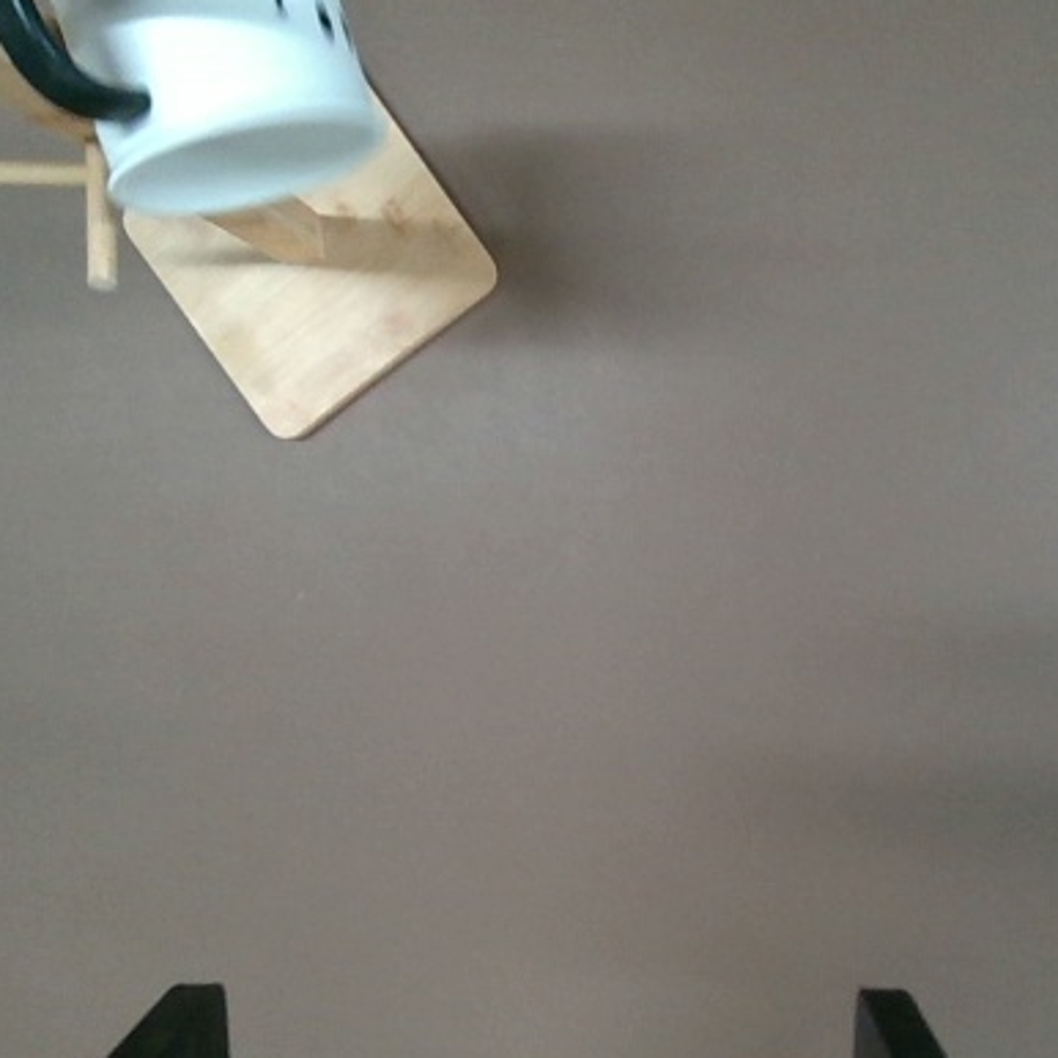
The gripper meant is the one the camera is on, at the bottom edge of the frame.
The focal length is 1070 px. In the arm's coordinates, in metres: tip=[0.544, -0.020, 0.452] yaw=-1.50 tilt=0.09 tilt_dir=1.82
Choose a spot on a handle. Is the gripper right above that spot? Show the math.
Handle: at (31, 42)
Spot straight below the gripper: (663, 668)
Error right in the picture ~ -0.159 m
Error up in the picture ~ 0.218 m
Picture right, in the arm's axes = (cos(yaw), sin(yaw)) = (cos(-1.50), sin(-1.50)) = (0.071, -0.997)
Picture up, in the arm's axes = (-sin(yaw), cos(yaw)) = (0.997, 0.071)
Move = error right * picture right + error up * picture up = -0.159 * (0.071, -0.997) + 0.218 * (0.997, 0.071) = (0.206, 0.174) m
Target = tip + move = (0.544, -0.020) + (0.206, 0.174) = (0.750, 0.154) m
Length of the move = sqrt(0.206**2 + 0.174**2) = 0.270 m
Lined up (within 0.02 m)? 0.270 >= 0.02, so no
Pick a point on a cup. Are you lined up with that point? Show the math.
Cup: at (220, 86)
Spot straight below the gripper: (663, 668)
Error right in the picture ~ -0.115 m
Error up in the picture ~ 0.213 m
Picture right, in the arm's axes = (cos(yaw), sin(yaw)) = (cos(-1.50), sin(-1.50)) = (0.071, -0.997)
Picture up, in the arm's axes = (-sin(yaw), cos(yaw)) = (0.997, 0.071)
Move = error right * picture right + error up * picture up = -0.115 * (0.071, -0.997) + 0.213 * (0.997, 0.071) = (0.204, 0.130) m
Target = tip + move = (0.544, -0.020) + (0.204, 0.130) = (0.748, 0.110) m
Length of the move = sqrt(0.204**2 + 0.130**2) = 0.242 m
Lined up (within 0.02 m)? 0.242 >= 0.02, so no
